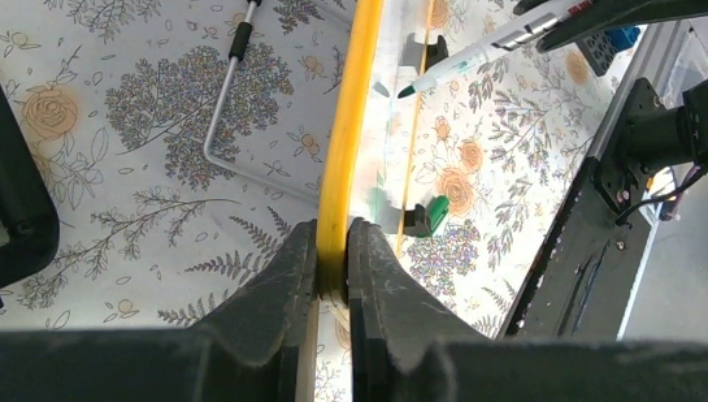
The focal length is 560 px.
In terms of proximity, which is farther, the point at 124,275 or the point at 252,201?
the point at 252,201

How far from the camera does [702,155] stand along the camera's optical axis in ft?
1.864

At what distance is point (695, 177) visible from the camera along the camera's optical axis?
0.596m

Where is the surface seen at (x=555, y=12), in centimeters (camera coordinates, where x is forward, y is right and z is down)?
(19.7, 7.2, -6.8)

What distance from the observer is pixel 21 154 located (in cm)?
27.6

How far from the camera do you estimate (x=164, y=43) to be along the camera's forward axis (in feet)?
1.137

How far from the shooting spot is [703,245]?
716 mm

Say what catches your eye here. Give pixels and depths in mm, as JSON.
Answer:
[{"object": "thin metal handle", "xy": [220, 104], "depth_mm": 360}]

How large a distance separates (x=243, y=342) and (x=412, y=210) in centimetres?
34.2

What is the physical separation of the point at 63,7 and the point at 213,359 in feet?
1.136

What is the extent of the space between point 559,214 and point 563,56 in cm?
18.2

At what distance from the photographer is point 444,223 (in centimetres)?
46.4

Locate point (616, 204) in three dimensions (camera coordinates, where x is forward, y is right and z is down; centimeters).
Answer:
(60.2, 28.2, 0.4)

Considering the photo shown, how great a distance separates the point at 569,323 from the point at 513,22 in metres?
0.404

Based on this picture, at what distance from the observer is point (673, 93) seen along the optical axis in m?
0.749

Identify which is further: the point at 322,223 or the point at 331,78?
the point at 331,78

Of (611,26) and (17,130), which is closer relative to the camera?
(611,26)

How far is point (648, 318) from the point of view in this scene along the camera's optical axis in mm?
612
